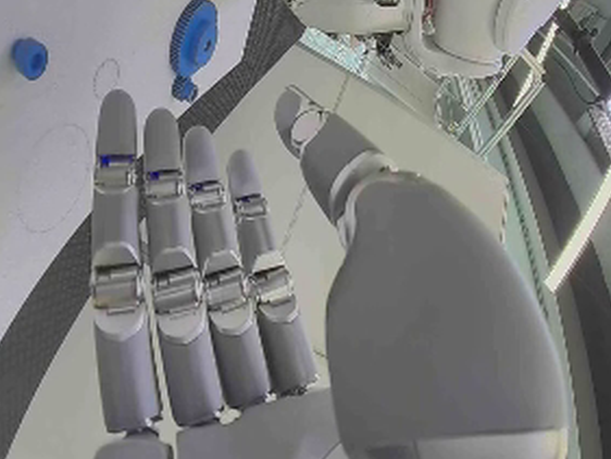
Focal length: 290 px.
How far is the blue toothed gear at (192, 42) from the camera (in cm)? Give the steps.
Physical size: about 8.0 cm
Edge pixels: (175, 96), (207, 1)
Size in the image = sqrt((207 - 175)^2 + (96 - 1)^2) = 100 px
Distance = focal length * physical size / size in the image = 290 * 8.0 / 100 = 23.2 cm
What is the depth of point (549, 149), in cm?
231.6
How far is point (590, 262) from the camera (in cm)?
179.9
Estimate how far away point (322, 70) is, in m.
1.430
